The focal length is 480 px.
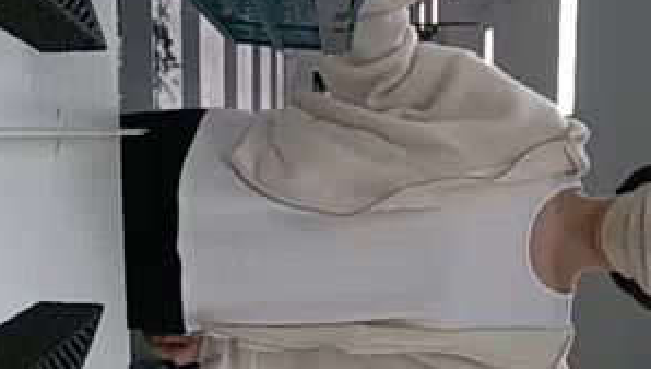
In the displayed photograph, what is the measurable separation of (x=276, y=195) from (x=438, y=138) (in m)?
0.235

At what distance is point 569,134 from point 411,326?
13.91 inches

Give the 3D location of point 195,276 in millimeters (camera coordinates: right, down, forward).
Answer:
(-190, 134, 677)

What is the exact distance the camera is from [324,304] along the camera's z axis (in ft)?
2.221

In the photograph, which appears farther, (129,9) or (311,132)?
(129,9)

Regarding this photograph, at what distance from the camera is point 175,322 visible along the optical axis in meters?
0.754

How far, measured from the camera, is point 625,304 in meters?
3.127

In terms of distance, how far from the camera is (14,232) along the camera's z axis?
17.05 inches

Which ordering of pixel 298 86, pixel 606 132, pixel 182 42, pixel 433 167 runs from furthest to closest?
pixel 298 86 > pixel 606 132 > pixel 182 42 > pixel 433 167

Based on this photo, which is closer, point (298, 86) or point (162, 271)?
point (162, 271)

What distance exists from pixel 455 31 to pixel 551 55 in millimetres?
4181

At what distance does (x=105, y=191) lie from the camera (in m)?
0.595

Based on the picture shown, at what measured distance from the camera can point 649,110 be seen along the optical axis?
2894 millimetres

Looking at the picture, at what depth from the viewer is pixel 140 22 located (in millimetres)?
2220

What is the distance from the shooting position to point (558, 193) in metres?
0.716

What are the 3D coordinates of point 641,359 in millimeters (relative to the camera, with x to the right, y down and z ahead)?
(1825, 1019, 2967)

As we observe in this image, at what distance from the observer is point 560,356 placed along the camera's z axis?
731mm

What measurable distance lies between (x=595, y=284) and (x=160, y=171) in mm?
3588

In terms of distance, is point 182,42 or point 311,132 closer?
point 311,132

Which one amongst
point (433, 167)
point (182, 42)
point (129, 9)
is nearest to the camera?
point (433, 167)

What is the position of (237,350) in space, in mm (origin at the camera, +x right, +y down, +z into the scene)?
(-146, 272, 769)

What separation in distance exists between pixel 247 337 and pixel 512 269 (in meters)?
0.397

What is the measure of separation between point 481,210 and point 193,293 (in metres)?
0.427
